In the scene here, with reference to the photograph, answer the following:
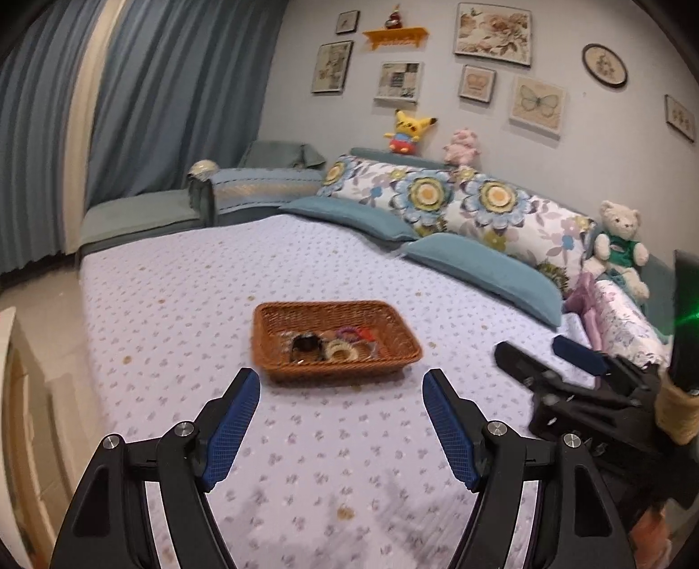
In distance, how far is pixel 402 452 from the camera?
1.101 ft

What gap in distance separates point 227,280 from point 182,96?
200.7 cm

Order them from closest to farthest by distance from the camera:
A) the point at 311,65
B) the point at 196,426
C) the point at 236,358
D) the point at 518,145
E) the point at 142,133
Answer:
1. the point at 196,426
2. the point at 236,358
3. the point at 518,145
4. the point at 142,133
5. the point at 311,65

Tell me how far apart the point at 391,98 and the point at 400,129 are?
267 millimetres

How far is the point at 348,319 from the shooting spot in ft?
1.91

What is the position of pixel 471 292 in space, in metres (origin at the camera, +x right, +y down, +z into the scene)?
(0.406, 0.024, 0.861)

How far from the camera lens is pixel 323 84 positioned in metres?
1.66

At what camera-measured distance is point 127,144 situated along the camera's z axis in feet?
4.53

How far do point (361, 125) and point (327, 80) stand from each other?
1.675 ft

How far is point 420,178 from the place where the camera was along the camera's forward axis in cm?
120.0

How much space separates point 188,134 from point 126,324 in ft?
6.79

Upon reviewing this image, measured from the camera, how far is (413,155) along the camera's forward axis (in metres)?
1.43

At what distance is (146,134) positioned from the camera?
1.49 meters

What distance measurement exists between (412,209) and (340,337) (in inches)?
33.08

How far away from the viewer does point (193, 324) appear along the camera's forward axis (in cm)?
50.0

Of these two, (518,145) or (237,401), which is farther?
(518,145)

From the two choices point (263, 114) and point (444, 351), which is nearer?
point (444, 351)

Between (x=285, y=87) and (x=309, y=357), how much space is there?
7.847 feet

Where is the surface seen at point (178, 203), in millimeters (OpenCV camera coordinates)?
(-1064, -523, 1440)

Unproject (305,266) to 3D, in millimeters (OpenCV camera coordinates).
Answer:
(-136, -56, 857)

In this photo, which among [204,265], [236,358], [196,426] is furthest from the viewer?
[204,265]

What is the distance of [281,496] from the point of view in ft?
0.81

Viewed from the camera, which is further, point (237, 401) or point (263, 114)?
point (263, 114)
